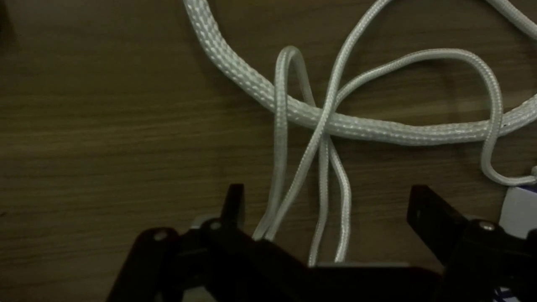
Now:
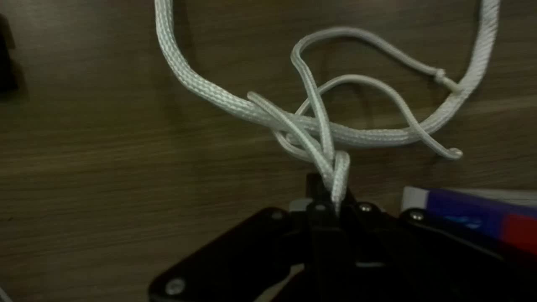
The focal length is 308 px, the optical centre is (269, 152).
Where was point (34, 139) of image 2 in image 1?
[29, 106]
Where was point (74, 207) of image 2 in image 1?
[88, 201]
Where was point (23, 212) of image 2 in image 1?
[20, 206]
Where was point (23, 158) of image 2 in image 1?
[15, 134]
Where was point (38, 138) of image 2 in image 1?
[35, 105]
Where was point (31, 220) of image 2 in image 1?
[31, 216]
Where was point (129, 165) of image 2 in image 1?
[162, 149]
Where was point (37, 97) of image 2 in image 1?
[29, 45]
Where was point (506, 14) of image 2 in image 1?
out of view
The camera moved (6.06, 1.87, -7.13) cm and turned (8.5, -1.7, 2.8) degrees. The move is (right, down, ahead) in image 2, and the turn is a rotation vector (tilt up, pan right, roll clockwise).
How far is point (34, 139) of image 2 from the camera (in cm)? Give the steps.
In image 1: (29, 106)
Lens distortion: small
With the camera's turn undone = (29, 106) rotated by (-8.5, 1.7, -2.8) degrees = (44, 164)
Disparity in y = 164 - 139 = 25 px
Pixels from centre = 164 - 152 = 12 px
Depth = (focal length * move down - pixels from centre * move ahead) / disparity = (308 * 1.87 - 12 * (-7.13)) / 25 = (575.96 - (-85.56)) / 25 = 661.52 / 25 = 26.5 cm
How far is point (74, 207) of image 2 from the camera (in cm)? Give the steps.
In image 1: (88, 201)
Lens distortion: small
With the camera's turn undone = (88, 201) rotated by (-8.5, 1.7, -2.8) degrees = (97, 257)
Disparity in y = 257 - 207 = 50 px
Pixels from centre = 257 - 152 = 105 px
Depth = (focal length * move down - pixels from centre * move ahead) / disparity = (308 * 1.87 - 105 * (-7.13)) / 50 = (575.96 - (-748.65)) / 50 = 1324.61 / 50 = 26.5 cm
